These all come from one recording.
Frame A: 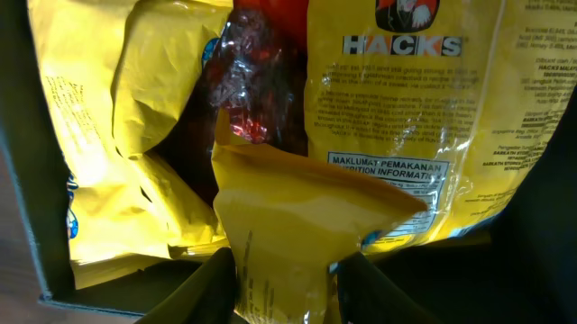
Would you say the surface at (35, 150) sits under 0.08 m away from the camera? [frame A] No.
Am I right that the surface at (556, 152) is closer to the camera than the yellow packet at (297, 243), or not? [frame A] No.
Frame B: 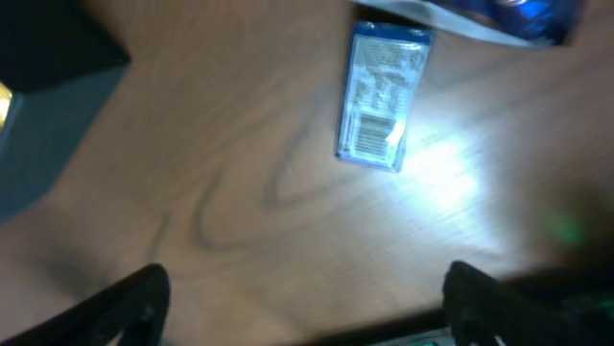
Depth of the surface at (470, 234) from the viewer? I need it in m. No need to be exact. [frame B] 0.22 m from the camera.
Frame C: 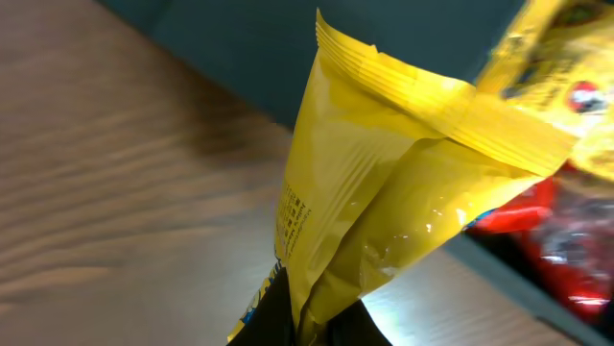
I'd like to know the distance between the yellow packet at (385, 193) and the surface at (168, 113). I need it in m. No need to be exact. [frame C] Best guess: 0.18 m.
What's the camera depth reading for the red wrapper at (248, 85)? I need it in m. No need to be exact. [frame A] It's roughly 0.10 m from the lens.
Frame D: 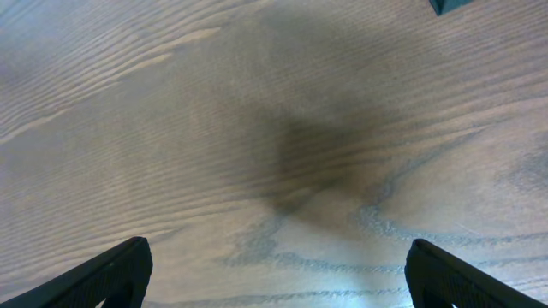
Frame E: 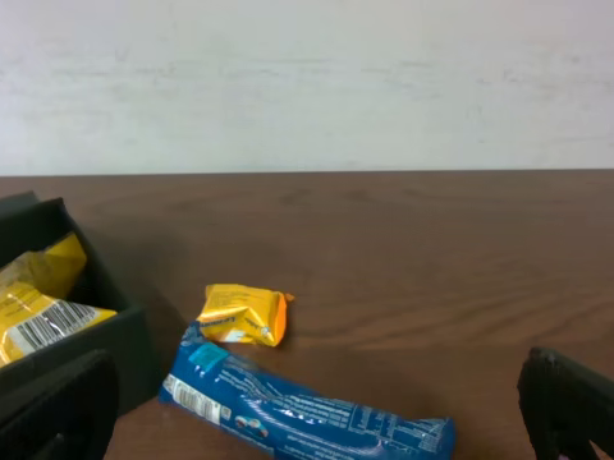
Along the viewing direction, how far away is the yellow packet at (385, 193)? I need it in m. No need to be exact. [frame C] 0.07 m or so.
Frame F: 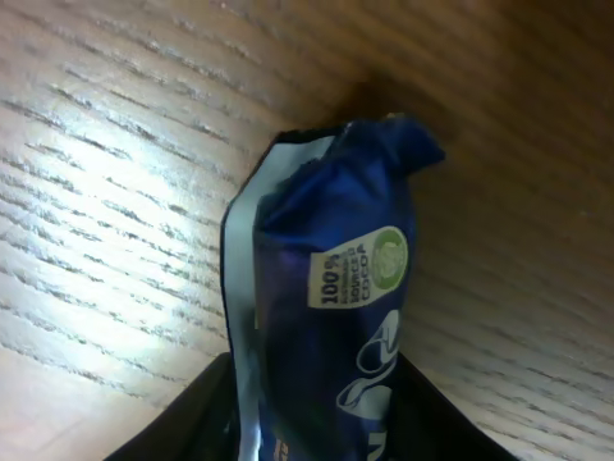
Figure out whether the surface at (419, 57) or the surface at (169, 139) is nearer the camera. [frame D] The surface at (419, 57) sits closer.
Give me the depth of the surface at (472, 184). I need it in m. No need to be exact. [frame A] Depth: 0.10 m.
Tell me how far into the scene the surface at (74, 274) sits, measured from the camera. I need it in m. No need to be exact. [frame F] Looks like 0.09 m.
